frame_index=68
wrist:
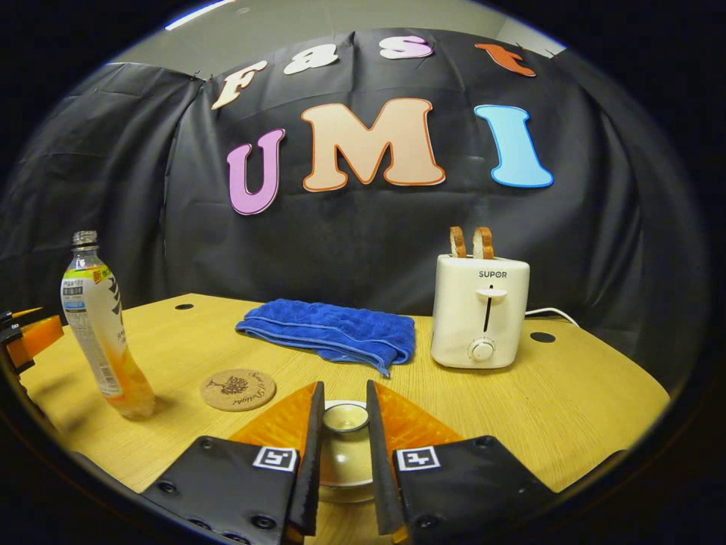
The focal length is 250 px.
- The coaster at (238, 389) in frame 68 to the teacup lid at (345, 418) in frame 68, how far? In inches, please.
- 7.9 inches
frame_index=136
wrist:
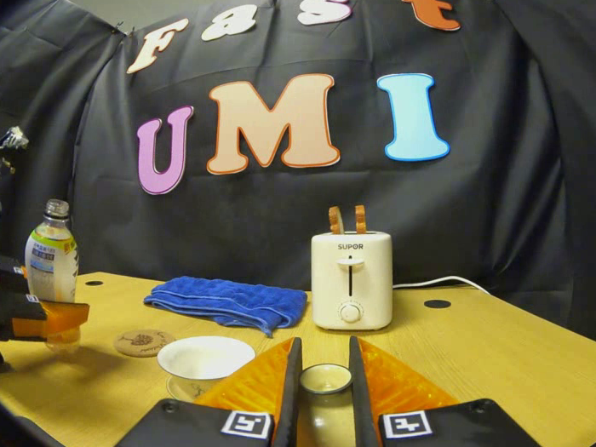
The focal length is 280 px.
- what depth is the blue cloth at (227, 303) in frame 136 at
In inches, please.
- 18.6 inches
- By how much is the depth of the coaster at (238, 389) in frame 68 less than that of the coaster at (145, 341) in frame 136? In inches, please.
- 3.6 inches
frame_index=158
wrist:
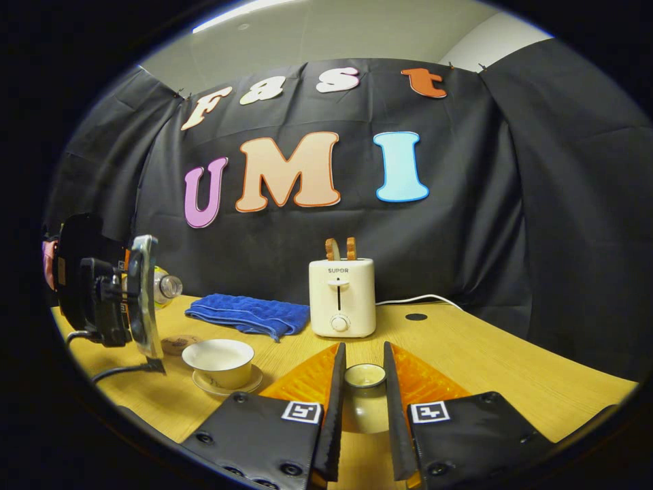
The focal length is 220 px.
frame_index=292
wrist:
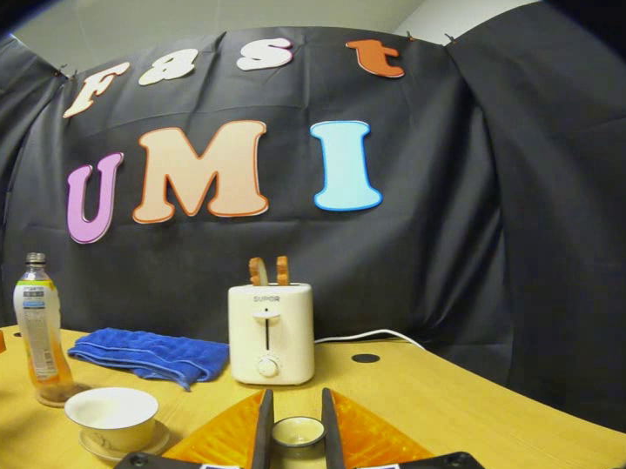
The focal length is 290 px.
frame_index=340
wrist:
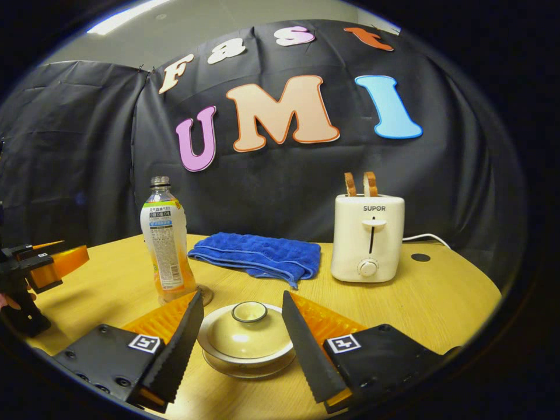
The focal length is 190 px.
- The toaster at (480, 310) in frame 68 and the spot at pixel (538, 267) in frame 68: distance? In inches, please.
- 13.8 inches
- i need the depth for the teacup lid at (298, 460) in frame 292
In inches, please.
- 3.0 inches
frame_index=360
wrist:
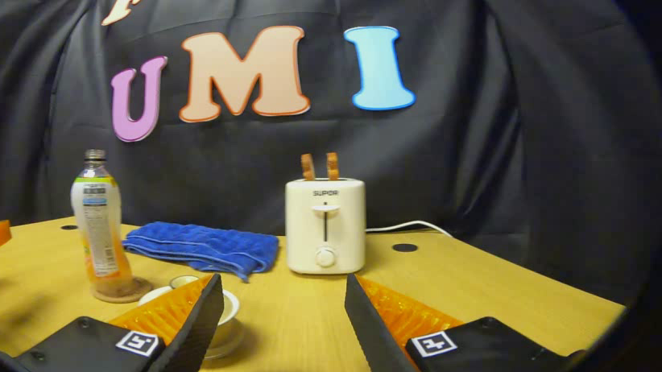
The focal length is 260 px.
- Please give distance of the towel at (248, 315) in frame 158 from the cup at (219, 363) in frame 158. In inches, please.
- 10.5 inches
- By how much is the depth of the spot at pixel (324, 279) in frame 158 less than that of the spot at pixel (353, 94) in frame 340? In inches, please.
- 3.6 inches
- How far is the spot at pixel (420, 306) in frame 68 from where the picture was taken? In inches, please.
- 24.3 inches
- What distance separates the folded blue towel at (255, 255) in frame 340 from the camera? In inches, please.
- 16.0 inches
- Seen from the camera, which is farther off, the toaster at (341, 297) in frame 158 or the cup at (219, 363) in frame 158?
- the toaster
